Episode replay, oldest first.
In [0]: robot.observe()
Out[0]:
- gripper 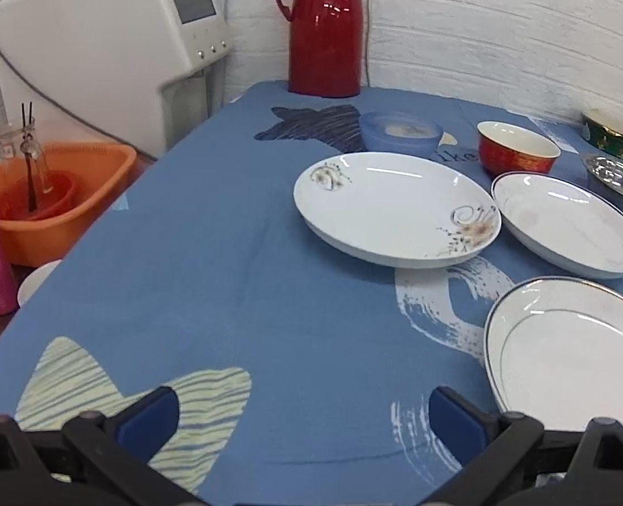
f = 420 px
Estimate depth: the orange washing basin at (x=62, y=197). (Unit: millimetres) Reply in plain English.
695 mm.
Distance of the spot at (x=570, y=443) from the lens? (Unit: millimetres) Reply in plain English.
Roughly 81 mm.
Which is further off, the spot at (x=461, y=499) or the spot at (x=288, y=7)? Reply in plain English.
The spot at (x=288, y=7) is more distant.
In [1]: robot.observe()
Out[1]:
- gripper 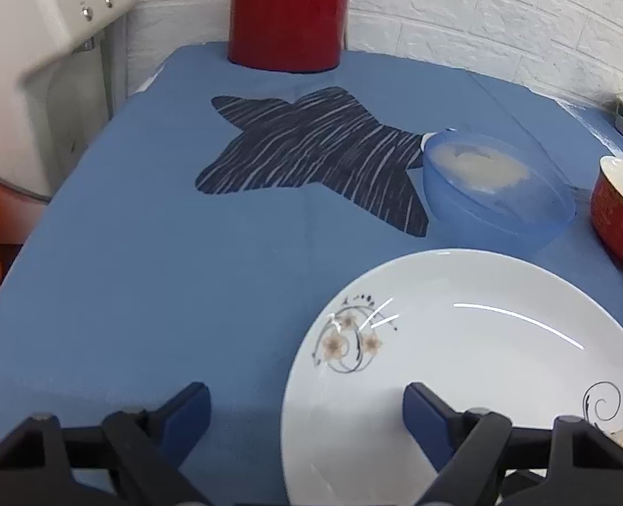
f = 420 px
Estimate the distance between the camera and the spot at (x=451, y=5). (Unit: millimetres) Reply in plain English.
Looks like 498 mm.
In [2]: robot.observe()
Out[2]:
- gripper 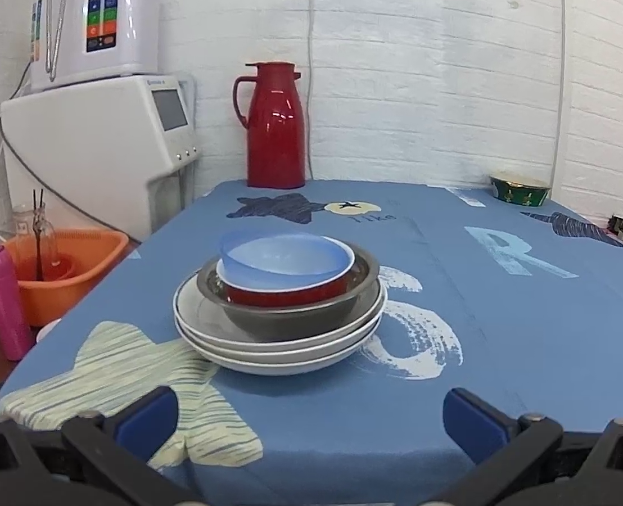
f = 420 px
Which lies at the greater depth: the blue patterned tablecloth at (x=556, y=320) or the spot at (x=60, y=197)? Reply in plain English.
The spot at (x=60, y=197) sits farther back.
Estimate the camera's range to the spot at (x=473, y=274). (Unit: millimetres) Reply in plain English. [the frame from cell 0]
Approximately 327 mm.
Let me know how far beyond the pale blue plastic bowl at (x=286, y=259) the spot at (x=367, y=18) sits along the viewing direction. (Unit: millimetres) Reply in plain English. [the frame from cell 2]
Roughly 572 mm farther from the camera.
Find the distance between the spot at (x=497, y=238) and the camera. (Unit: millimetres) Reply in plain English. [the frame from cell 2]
Around 651 mm.
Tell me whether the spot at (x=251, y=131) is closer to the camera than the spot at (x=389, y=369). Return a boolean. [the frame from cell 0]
false
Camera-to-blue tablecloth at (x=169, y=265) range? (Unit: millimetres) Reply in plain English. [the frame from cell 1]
Estimated at 212 mm.
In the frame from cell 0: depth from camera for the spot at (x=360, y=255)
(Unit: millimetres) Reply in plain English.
300 mm or so.
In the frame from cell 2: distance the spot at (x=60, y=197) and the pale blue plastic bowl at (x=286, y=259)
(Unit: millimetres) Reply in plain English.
Best guess: 765 mm.
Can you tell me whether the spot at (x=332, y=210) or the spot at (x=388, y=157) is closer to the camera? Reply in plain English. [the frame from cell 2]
The spot at (x=332, y=210) sits closer.
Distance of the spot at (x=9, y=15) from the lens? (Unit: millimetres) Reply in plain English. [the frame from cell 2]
783 mm.
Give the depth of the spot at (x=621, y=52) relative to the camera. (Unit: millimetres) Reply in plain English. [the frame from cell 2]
That's 880 mm.
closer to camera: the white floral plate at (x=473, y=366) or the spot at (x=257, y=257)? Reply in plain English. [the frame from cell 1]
Pretty sure it's the white floral plate at (x=473, y=366).
